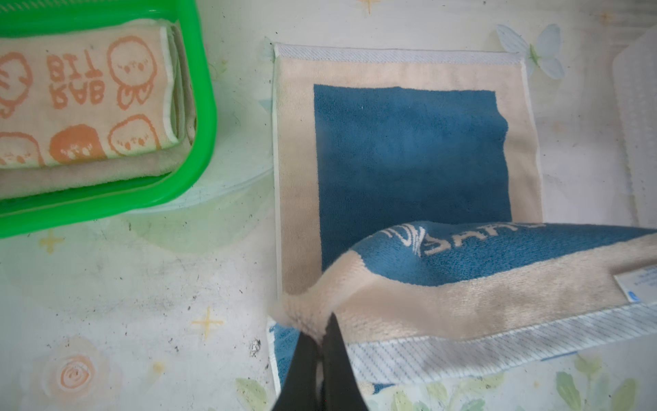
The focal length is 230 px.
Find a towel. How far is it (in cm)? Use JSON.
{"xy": [404, 134], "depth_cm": 30.2}
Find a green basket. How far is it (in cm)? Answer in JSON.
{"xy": [67, 14], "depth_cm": 26.0}
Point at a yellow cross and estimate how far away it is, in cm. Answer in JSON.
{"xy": [206, 321], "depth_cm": 25.8}
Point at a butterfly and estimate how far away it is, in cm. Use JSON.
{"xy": [539, 53], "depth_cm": 33.6}
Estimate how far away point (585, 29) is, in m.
0.35
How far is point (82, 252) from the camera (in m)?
0.25
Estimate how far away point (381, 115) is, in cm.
30.0
